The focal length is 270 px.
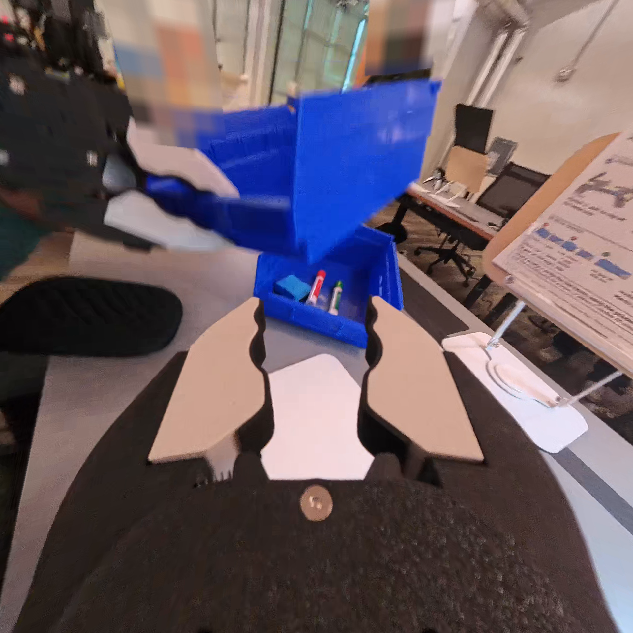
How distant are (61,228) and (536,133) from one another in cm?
529.4

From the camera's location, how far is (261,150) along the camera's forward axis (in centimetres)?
34.4

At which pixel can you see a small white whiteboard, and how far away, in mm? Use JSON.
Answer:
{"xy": [308, 411], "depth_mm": 325}

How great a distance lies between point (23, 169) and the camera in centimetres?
16.0

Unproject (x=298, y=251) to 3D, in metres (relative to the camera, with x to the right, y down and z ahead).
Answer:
(-0.013, -0.048, 0.195)

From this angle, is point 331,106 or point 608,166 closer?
point 331,106

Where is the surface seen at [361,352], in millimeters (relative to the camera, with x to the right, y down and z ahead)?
(74, 59, 433)

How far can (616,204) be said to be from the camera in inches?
13.64

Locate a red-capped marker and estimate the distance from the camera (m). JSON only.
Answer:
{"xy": [316, 286], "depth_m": 0.501}

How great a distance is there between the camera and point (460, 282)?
8.983 feet

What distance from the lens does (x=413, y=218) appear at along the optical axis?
13.686 feet

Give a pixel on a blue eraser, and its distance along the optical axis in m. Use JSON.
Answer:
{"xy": [291, 287], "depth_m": 0.465}

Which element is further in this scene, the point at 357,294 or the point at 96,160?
the point at 357,294

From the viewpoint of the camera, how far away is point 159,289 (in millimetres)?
384

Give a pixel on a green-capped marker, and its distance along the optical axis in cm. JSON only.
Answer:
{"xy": [336, 295], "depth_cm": 50.1}

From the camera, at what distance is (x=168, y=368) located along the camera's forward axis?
8.5 cm

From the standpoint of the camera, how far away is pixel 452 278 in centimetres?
274.7

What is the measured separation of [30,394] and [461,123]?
7.729 ft

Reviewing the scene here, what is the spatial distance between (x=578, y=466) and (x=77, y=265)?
2.594 ft

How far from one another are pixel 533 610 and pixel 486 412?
0.128 ft

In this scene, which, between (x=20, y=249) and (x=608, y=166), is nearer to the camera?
(x=20, y=249)

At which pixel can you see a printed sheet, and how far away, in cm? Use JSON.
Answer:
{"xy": [575, 246], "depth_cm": 37.1}
